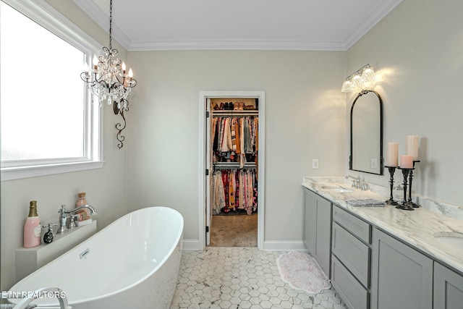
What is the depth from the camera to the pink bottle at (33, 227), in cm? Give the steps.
Edge pixels: (33, 200), (31, 247)
Real span across the line of sight ≈ 31.8 cm
Span in the image = √((33 − 31)² + (247 − 200)²) = 47 px
Focal length ≈ 220 px
Depth = focal length × real span ÷ span in the image = 220 × 31.8 ÷ 47 = 148.9 cm
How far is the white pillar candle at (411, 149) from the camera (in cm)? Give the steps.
Edge pixels: (413, 135), (413, 160)
Real span across the line of sight ≈ 18.9 cm
Span in the image = 160 − 135 = 25 px
Depth = focal length × real span ÷ span in the image = 220 × 18.9 ÷ 25 = 166.3 cm
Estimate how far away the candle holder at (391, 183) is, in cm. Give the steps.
Edge pixels: (391, 166), (391, 205)
Real span across the line of sight ≈ 31.3 cm
Span in the image = 205 − 166 = 39 px
Depth = focal length × real span ÷ span in the image = 220 × 31.3 ÷ 39 = 176.6 cm
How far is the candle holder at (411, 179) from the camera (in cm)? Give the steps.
Edge pixels: (413, 158), (412, 207)
Real span across the line of sight ≈ 37.3 cm
Span in the image = √((413 − 412)² + (207 − 158)²) = 49 px
Depth = focal length × real span ÷ span in the image = 220 × 37.3 ÷ 49 = 167.5 cm
